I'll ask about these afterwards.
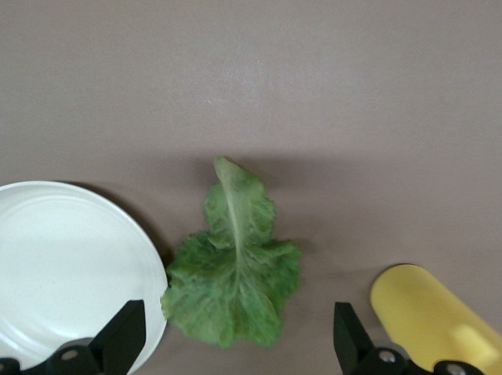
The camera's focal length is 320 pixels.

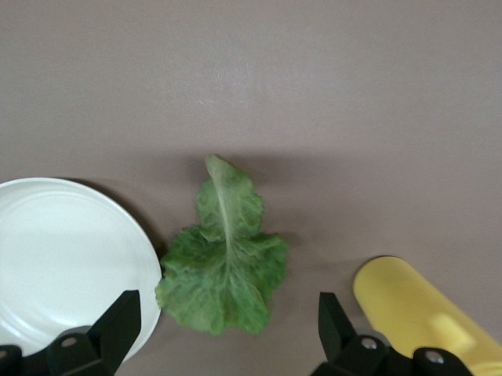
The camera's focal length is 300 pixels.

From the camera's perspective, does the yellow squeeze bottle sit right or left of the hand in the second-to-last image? Right
